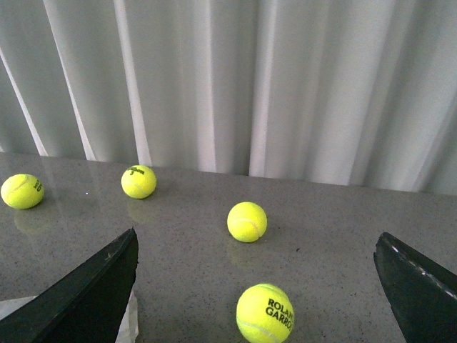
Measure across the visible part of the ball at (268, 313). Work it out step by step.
Actual size ~ 6.4 cm
Endpoints: (236, 313), (293, 313)
Size in the image = 293 - 236 = 57 px
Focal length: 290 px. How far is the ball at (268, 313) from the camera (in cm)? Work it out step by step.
Depth = focal length * actual size / size in the image = 290 * 6.4 / 57 = 32.6 cm
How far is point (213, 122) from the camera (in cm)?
61.7
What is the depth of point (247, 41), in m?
0.55
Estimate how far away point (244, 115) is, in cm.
63.1
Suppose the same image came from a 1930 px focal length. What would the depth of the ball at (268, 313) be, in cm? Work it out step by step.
Depth = focal length * actual size / size in the image = 1930 * 6.4 / 57 = 216.7 cm
